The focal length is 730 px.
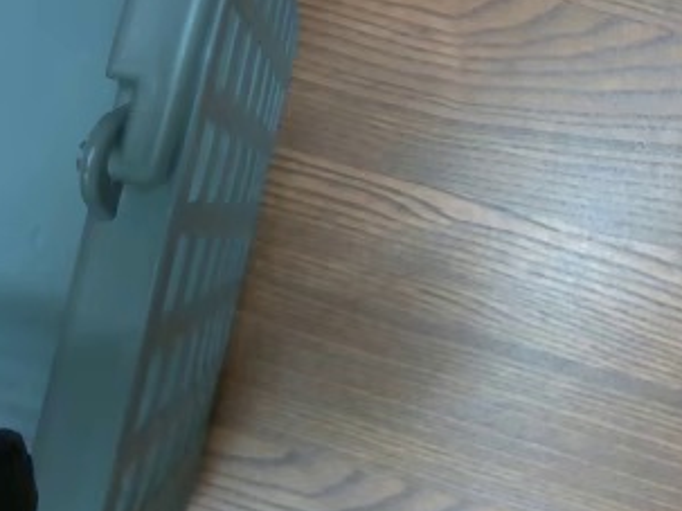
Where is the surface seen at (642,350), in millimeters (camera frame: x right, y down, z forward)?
(168, 53, 396)

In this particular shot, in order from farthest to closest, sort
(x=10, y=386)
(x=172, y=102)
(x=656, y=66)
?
(x=10, y=386) → (x=656, y=66) → (x=172, y=102)

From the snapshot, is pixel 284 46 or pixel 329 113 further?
pixel 329 113

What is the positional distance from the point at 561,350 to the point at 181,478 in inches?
8.23

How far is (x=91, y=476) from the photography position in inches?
5.83

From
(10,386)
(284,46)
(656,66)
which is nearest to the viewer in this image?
(284,46)

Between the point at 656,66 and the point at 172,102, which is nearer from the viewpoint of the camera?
the point at 172,102

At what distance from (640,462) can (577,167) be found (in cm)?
16.7

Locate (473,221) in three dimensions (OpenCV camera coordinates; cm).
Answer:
(7.5, -1.9, 40.6)

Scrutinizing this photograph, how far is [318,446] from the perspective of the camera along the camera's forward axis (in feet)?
1.38

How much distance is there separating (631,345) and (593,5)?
19.2 centimetres

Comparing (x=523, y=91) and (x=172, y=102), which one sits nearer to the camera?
(x=172, y=102)

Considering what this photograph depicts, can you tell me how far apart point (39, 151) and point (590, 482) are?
0.36m

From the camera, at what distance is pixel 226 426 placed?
425 millimetres

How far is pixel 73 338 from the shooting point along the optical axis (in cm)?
14.8

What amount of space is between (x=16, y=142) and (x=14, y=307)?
9.3cm

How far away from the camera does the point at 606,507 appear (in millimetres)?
401

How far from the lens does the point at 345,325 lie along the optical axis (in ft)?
1.36

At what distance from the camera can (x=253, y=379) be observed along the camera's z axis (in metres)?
0.42

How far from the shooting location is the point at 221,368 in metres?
0.42

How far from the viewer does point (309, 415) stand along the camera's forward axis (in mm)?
419

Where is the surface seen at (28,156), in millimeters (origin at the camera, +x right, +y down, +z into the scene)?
(-177, -57, 428)

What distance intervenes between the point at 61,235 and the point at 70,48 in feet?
0.35
